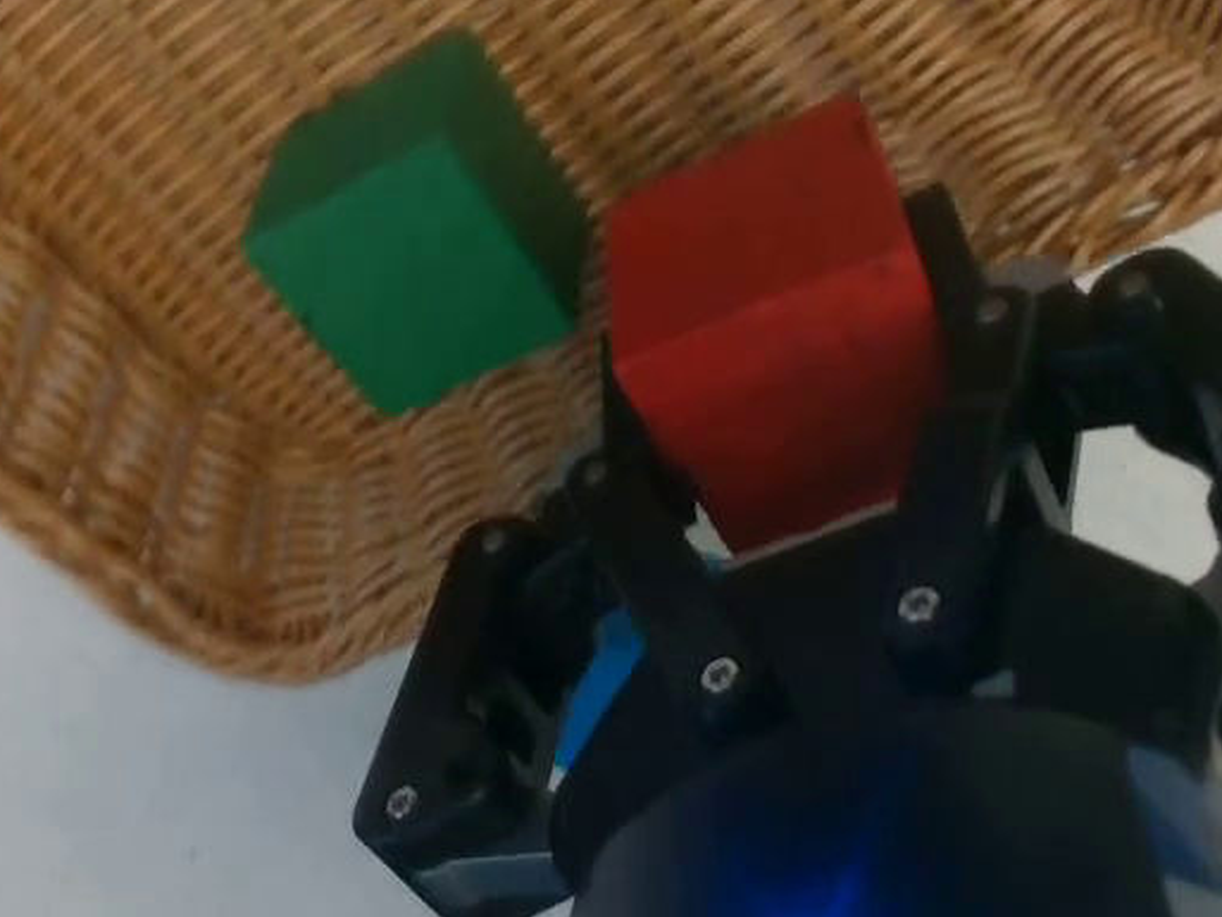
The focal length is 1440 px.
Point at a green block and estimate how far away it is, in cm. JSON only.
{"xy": [415, 222], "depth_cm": 28.0}
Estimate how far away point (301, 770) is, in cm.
48.0
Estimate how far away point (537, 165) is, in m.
0.31
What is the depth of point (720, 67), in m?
0.32
